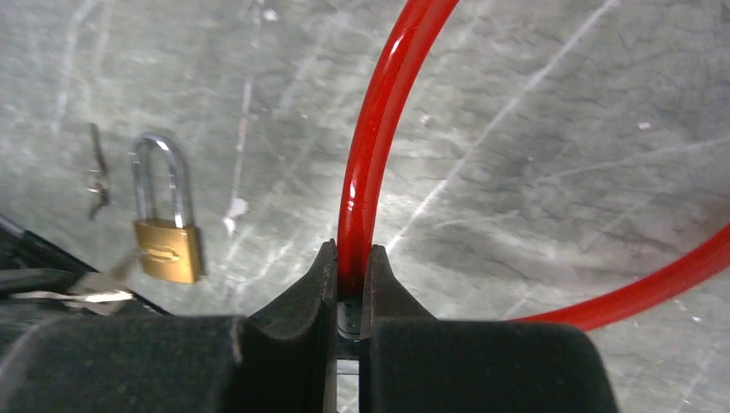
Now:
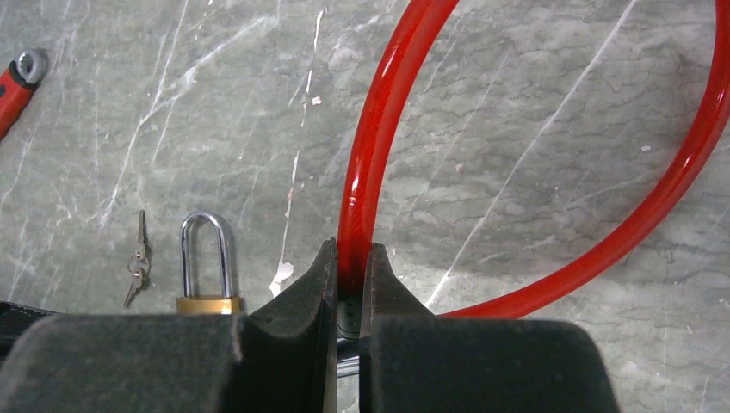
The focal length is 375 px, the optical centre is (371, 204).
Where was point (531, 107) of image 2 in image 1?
[519, 56]
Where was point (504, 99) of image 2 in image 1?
[489, 40]
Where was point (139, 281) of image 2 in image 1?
[98, 197]
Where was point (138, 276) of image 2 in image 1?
[96, 192]
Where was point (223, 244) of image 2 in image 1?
[176, 172]
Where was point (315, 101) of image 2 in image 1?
[269, 16]
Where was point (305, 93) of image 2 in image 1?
[258, 4]
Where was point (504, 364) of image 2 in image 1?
on the gripper
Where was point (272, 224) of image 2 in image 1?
[225, 156]
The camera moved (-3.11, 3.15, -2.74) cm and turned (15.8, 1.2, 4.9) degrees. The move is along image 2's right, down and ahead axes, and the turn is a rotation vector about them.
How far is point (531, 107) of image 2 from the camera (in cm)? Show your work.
Same point in image 1: (519, 56)
Lens distortion: small
With the camera's turn undone = (519, 56) rotated by (-15.8, -1.2, -4.9) degrees = (492, 156)
Parallax in y = 156 - 107 = 49 px
Pixels from centre = 156 - 204 = -48 px
Depth = (focal length * move down - pixels from centre * move ahead) / parallax = (375 * 3.15 - (-48) * (-2.74)) / 49 = (1181.25 - 131.52) / 49 = 1049.73 / 49 = 21.4 cm
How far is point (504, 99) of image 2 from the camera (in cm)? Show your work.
Same point in image 1: (489, 40)
Lens distortion: small
With the camera's turn undone = (489, 40) rotated by (-15.8, -1.2, -4.9) degrees = (463, 145)
Parallax in y = 145 - 99 = 46 px
Pixels from centre = 145 - 204 = -59 px
Depth = (focal length * move down - pixels from centre * move ahead) / parallax = (375 * 3.15 - (-59) * (-2.74)) / 46 = (1181.25 - 161.66) / 46 = 1019.59 / 46 = 22.2 cm
